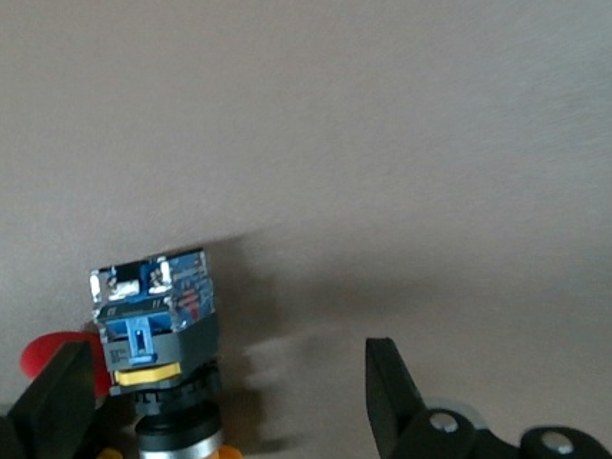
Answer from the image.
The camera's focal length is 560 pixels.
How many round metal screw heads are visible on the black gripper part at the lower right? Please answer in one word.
Two
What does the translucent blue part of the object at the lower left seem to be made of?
Clear plastic
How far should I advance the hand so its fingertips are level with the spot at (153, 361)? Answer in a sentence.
For the fingertips to be even with the spot at (153, 361), the arm must advance 1.3 cm.
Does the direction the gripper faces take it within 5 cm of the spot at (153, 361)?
Yes.
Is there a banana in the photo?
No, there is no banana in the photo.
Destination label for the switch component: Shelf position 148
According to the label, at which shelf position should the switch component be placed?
The switch component should be placed at shelf position 148.
